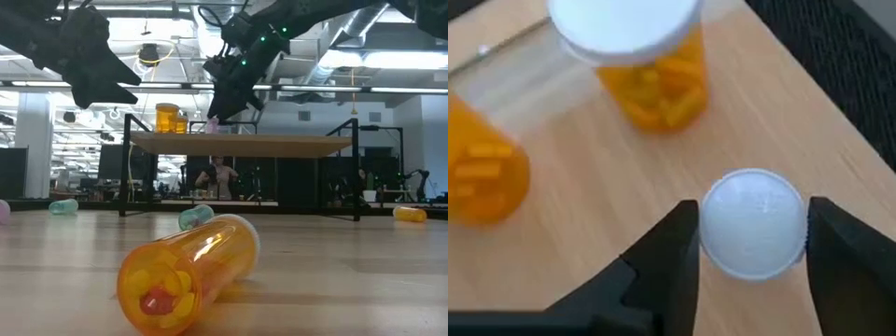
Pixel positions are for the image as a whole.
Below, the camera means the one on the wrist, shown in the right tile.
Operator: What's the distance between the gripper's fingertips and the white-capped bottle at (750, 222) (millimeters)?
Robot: about 3 mm
